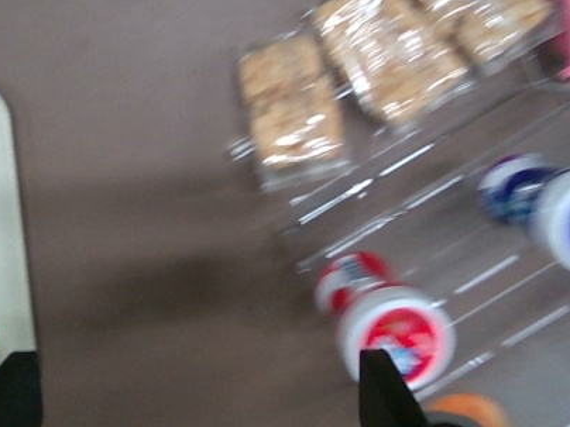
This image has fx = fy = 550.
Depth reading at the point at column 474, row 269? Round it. ~19in
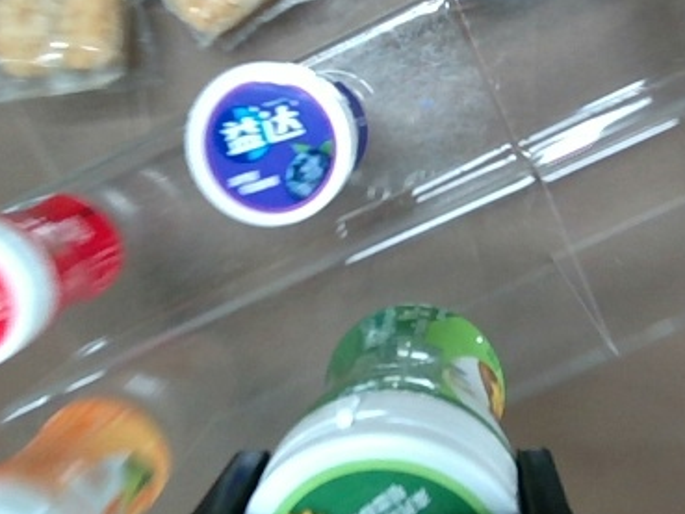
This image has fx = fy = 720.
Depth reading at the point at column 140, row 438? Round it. ~11in
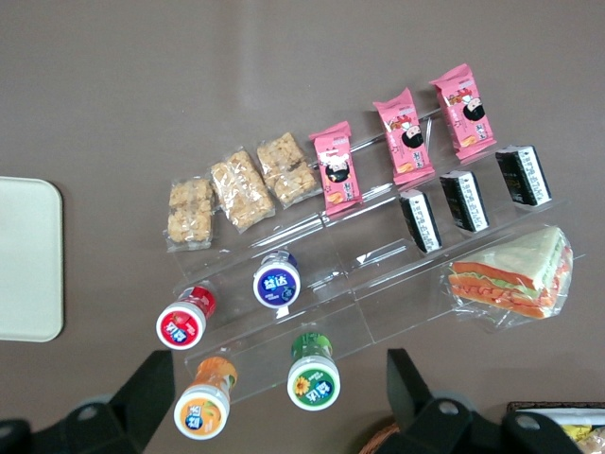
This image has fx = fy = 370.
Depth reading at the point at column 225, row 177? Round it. ~22in
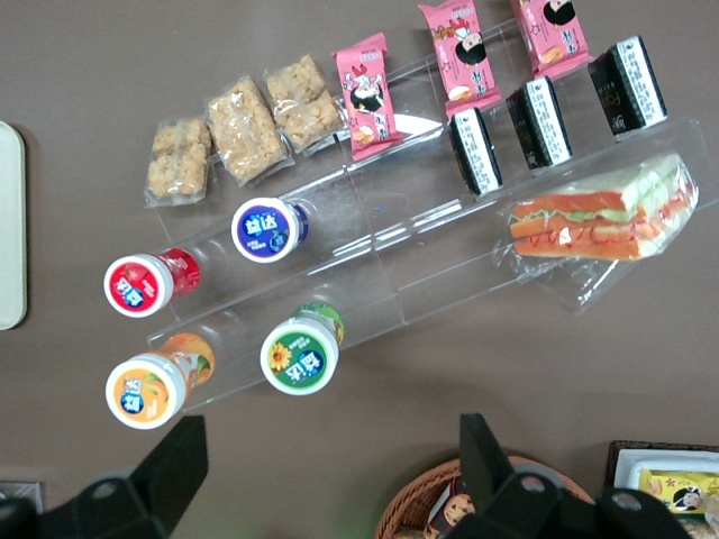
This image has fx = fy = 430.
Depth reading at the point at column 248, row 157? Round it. ~19in
